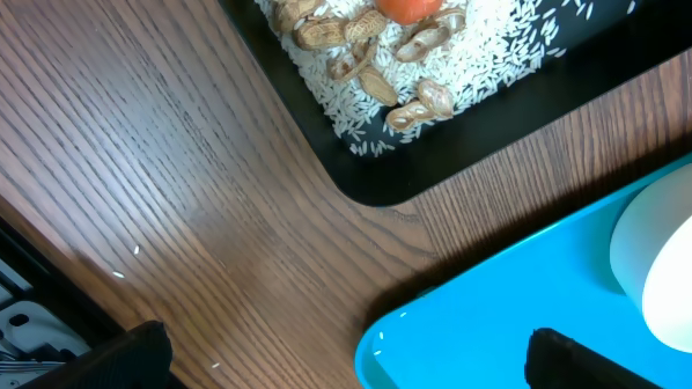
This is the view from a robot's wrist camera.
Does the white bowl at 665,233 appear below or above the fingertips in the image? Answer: The white bowl at 665,233 appears above the fingertips in the image.
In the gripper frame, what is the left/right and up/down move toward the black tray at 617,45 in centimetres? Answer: Go 12.5 cm right and 6.5 cm up.
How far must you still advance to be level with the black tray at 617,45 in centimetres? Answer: Approx. 11.9 cm.
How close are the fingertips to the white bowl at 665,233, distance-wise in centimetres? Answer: 19.5 cm away.
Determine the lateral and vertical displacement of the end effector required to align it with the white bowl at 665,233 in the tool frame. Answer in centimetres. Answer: Shift 16.6 cm right and 2.5 cm down.
